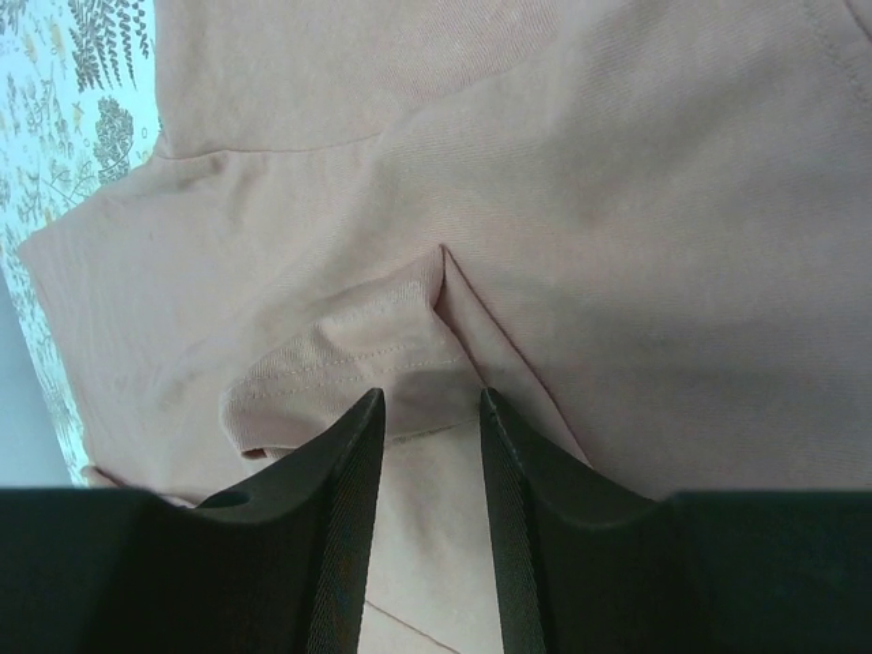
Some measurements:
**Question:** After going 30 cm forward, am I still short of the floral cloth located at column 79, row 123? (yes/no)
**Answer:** no

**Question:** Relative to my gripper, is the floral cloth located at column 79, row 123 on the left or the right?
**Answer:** left

